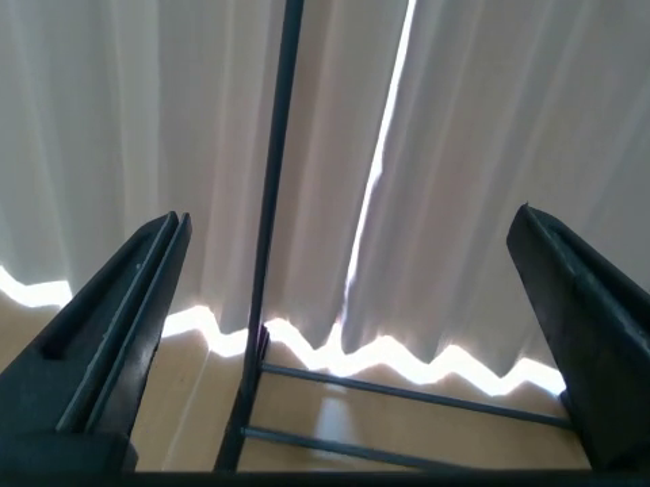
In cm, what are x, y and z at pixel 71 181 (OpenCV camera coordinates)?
(-52.1, -12.7, 89.1)

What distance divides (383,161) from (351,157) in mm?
59

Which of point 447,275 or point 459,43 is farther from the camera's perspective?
point 447,275

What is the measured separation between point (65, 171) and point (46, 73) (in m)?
0.190

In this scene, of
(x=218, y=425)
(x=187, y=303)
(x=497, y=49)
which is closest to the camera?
(x=497, y=49)

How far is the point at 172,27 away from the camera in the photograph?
27.53 inches

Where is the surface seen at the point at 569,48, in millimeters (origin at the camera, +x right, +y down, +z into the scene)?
(384, -309, 703)

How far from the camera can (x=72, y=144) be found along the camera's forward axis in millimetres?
848

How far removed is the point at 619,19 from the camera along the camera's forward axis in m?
0.673

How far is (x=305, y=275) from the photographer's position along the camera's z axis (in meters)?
0.985

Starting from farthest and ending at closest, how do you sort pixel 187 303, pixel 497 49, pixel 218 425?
pixel 187 303 → pixel 218 425 → pixel 497 49

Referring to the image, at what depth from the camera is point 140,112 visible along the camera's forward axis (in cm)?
79.8

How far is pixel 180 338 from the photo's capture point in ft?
3.429

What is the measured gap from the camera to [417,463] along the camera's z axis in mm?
859

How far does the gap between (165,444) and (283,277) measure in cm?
40.9

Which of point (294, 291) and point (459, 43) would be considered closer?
point (459, 43)

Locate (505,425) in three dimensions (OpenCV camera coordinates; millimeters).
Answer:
(385, 390, 956)

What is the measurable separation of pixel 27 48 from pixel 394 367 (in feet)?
3.186

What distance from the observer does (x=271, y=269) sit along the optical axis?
988mm

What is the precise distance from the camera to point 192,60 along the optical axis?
737 millimetres

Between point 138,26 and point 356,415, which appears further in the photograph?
point 356,415

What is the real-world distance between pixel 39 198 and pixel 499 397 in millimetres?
1104

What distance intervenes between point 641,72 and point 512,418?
2.331ft
